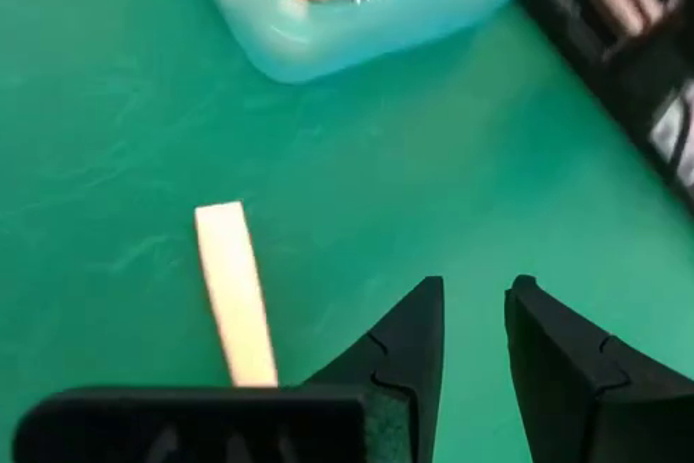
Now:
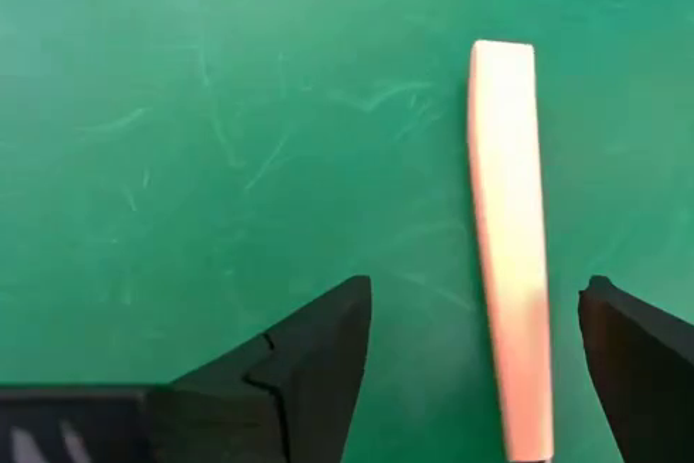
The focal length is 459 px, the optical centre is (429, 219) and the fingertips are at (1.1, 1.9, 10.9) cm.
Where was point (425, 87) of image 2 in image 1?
[165, 240]
